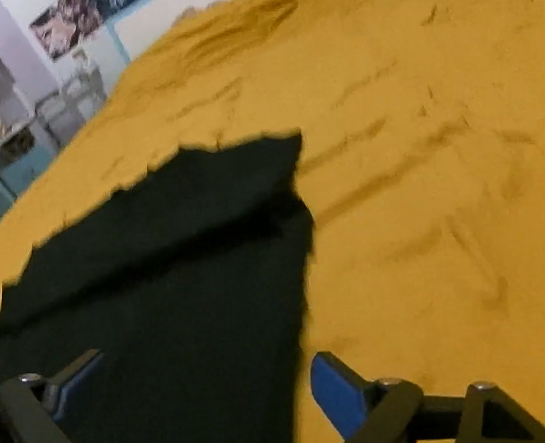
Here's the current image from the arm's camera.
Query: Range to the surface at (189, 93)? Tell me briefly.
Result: Seen from the camera, the surface at (189, 93) lies at a depth of 133.3 cm.
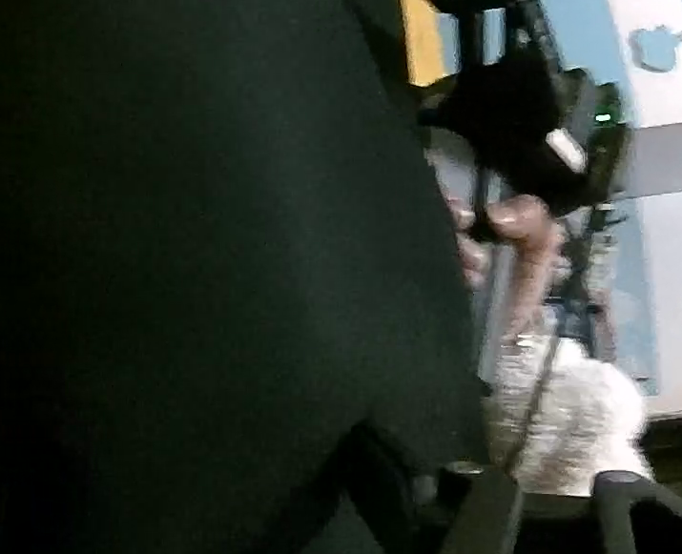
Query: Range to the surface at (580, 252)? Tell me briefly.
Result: Seen from the camera, the surface at (580, 252) lies at a depth of 187.5 cm.
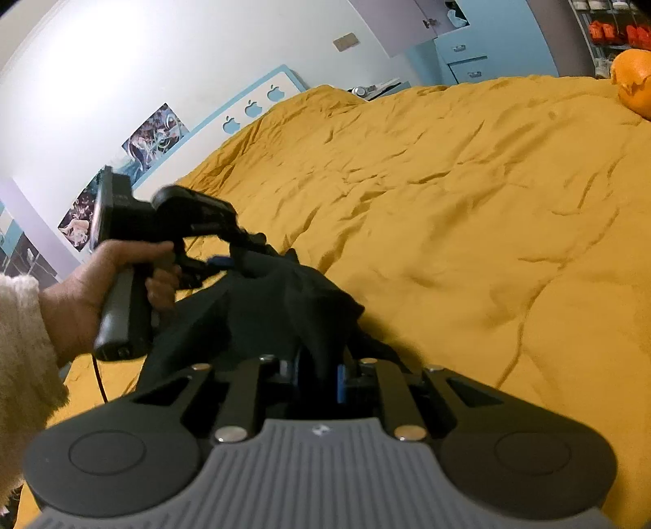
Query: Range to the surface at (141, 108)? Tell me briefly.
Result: Seen from the camera, the surface at (141, 108) lies at a depth of 151.1 cm.
